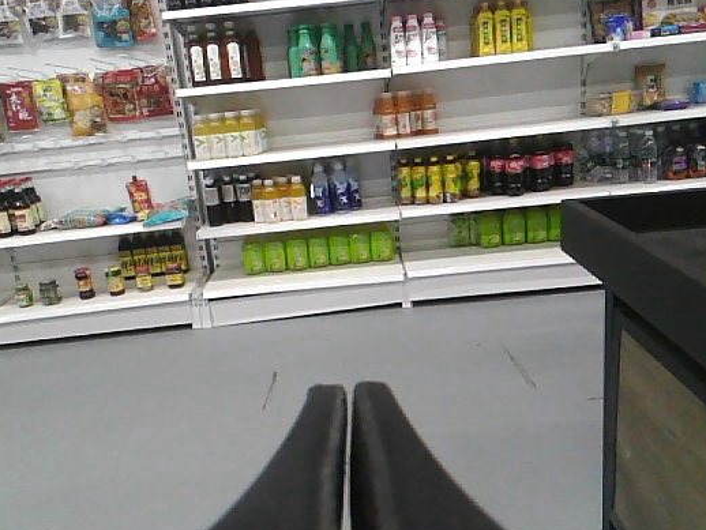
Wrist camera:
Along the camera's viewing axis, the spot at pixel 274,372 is 2.38 m out.
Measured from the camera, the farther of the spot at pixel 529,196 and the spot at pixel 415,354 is the spot at pixel 529,196.
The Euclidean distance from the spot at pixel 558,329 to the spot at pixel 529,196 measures 0.65 m.
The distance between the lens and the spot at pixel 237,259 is 3.20 m.
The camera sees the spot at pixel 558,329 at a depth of 2.51 m.
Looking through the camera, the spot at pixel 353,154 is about 3.05 m away.
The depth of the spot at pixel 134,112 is 2.98 m.
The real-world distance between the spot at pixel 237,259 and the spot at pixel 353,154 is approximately 0.74 m.
